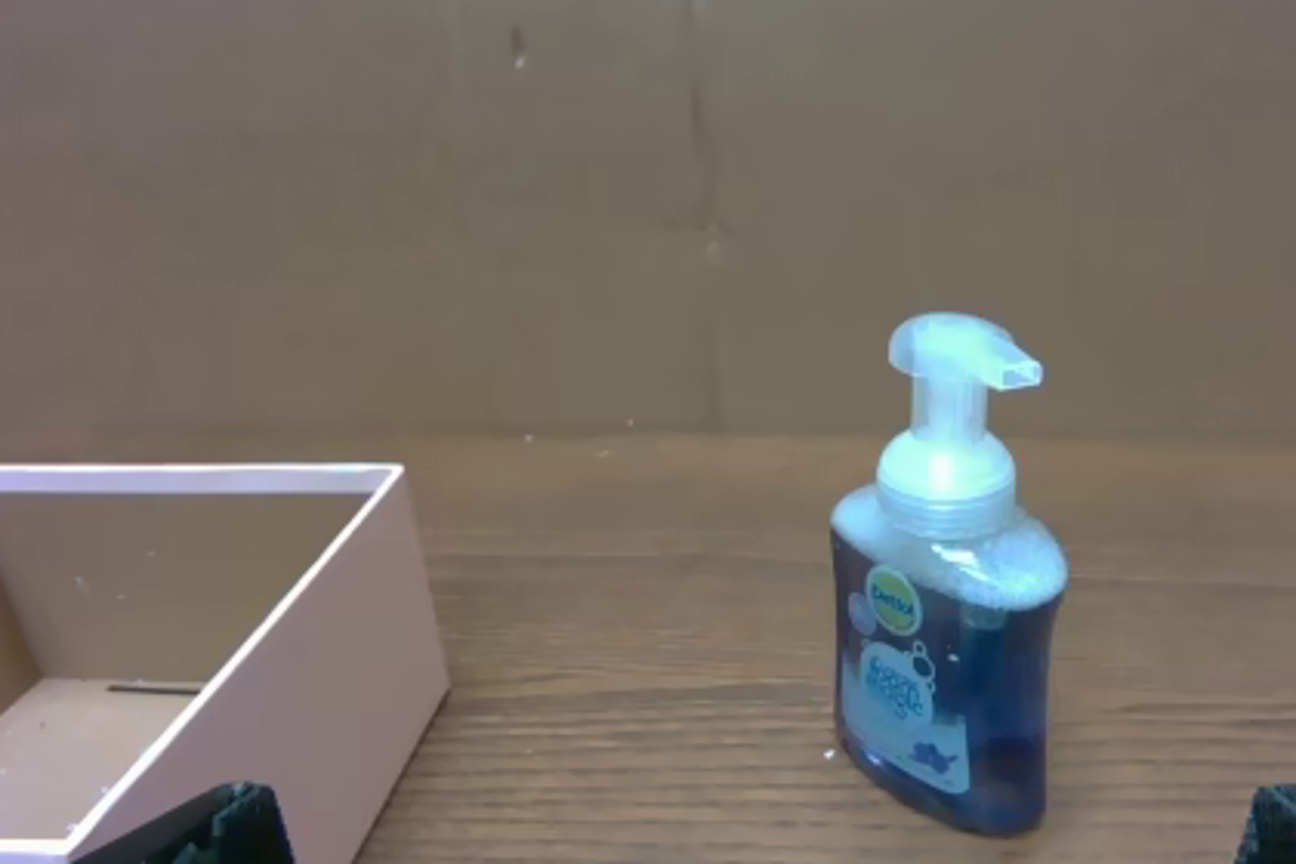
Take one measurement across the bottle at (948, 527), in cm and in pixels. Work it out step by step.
Real span ~ 16.9 cm
Edge pixels: (945, 315), (953, 824)
Span in pixels = sqrt((953 - 945)**2 + (824 - 315)**2) = 509 px
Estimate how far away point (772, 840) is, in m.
0.336
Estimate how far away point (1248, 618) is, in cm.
43.6
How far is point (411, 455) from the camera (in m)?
0.639
